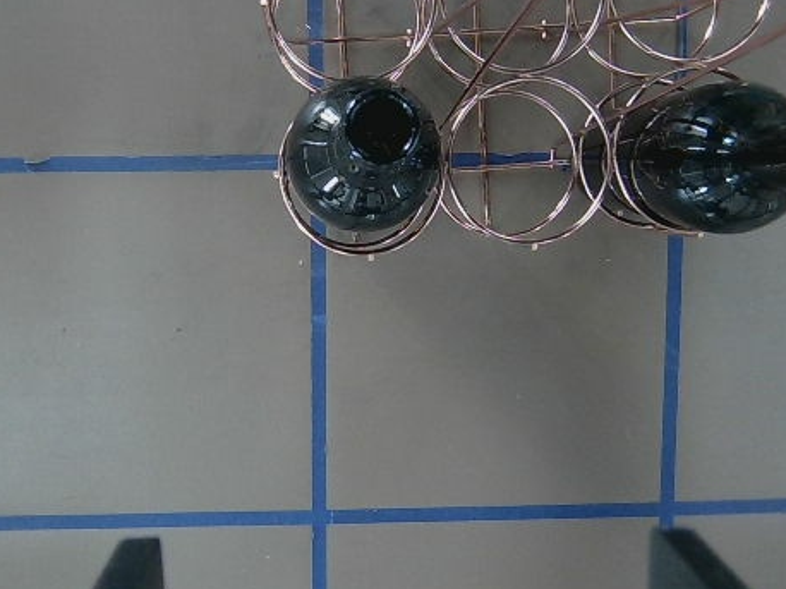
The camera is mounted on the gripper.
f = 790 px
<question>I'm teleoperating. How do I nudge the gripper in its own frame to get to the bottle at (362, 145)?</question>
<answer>Left: 0.2 in, up: 3.4 in, forward: 4.5 in</answer>
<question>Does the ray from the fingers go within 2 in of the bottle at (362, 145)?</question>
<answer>No</answer>
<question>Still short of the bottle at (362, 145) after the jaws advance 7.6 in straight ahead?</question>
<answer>No</answer>
